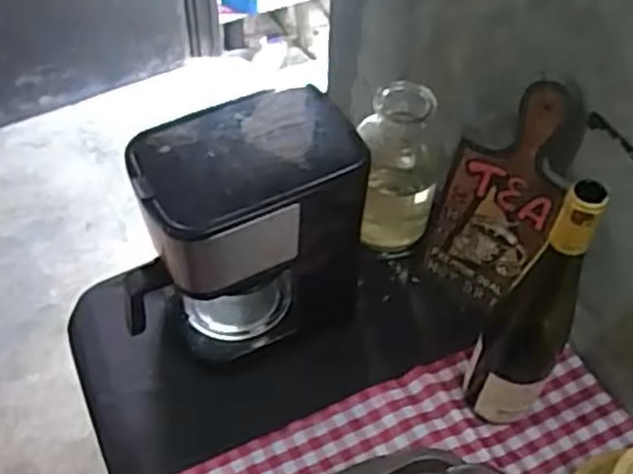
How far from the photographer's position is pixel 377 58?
1074mm

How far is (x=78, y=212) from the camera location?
6.397 ft

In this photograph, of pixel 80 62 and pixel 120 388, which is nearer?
pixel 120 388

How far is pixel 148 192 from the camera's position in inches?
25.37

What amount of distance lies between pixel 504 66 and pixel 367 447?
42.5cm

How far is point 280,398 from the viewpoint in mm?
810

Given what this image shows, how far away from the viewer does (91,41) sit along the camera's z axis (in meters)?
2.087

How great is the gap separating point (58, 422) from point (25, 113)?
963 millimetres

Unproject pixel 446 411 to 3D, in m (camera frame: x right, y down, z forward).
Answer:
(0.136, 0.182, 0.791)

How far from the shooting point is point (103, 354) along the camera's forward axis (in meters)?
0.831

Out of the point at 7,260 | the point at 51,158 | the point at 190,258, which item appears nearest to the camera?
the point at 190,258

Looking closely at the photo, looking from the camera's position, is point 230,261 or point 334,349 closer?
point 230,261

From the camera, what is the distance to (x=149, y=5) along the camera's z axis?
2.138 m

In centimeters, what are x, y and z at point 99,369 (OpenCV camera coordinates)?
(-23.5, 14.4, 82.6)

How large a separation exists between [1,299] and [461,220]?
1.288 metres

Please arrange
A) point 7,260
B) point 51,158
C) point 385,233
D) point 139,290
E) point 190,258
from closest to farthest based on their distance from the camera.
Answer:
point 190,258, point 139,290, point 385,233, point 7,260, point 51,158

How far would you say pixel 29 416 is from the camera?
5.088 ft

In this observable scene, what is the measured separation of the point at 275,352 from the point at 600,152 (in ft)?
1.269

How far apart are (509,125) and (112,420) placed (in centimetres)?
52.9

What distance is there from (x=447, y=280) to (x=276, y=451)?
11.09 inches

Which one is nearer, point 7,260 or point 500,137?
point 500,137

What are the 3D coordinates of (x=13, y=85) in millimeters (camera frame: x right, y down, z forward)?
(-807, -405, 2054)

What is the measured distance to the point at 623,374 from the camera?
0.800 m
